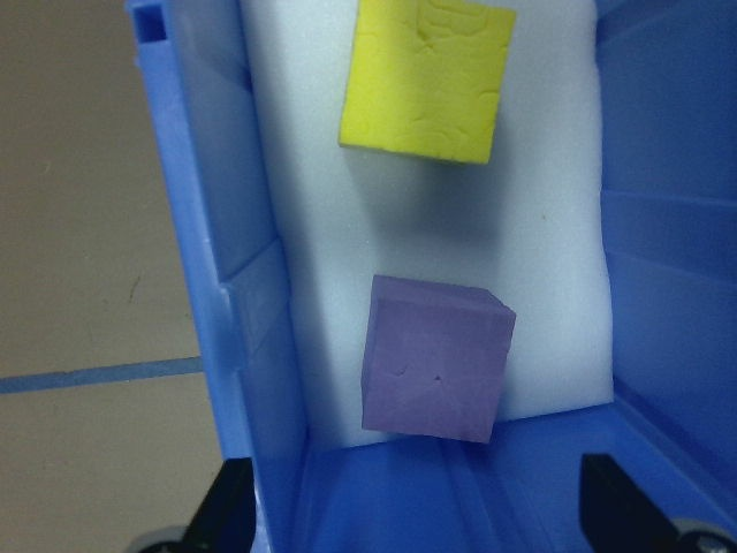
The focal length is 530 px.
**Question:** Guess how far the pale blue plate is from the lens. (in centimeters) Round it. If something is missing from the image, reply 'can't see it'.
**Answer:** can't see it

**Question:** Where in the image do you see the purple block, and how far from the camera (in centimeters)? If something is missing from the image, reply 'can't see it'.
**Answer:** column 437, row 358, 23 cm

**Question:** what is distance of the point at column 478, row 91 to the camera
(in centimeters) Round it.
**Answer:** 21 cm.

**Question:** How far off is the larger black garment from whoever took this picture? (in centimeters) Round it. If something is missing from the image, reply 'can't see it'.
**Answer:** can't see it

